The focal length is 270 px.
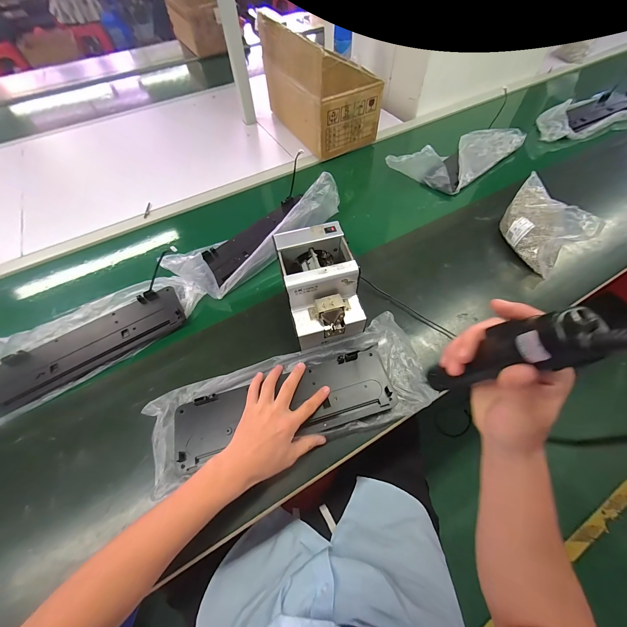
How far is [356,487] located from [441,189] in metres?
0.763

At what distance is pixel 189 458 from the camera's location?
1.401 ft

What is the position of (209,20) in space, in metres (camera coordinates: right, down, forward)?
(-0.469, -1.323, 1.228)

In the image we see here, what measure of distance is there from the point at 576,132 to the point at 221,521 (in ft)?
4.487

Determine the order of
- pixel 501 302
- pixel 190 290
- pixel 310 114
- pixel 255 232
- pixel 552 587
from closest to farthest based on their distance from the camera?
pixel 501 302 < pixel 552 587 < pixel 190 290 < pixel 255 232 < pixel 310 114

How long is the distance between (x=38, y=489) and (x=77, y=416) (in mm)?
106

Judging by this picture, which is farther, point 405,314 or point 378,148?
point 378,148

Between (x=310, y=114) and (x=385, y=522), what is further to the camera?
(x=310, y=114)

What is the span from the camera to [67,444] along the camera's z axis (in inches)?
17.96

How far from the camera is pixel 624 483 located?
0.925 m

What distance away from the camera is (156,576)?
0.330 m

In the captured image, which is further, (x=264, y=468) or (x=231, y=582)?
(x=231, y=582)

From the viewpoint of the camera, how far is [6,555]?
39.8 cm

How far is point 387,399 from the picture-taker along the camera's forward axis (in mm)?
455

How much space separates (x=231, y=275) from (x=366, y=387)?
36.2cm

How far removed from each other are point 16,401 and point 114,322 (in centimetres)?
19.7

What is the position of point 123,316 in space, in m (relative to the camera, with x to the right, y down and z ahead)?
(-0.390, 0.006, 0.562)

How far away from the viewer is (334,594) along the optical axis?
369 mm

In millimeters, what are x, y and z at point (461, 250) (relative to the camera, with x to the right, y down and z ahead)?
(365, -156, 677)

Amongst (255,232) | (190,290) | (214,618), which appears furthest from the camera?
(255,232)

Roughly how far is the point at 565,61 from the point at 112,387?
1.906 m

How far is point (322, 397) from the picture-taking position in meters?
0.453

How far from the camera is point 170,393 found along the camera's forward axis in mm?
473
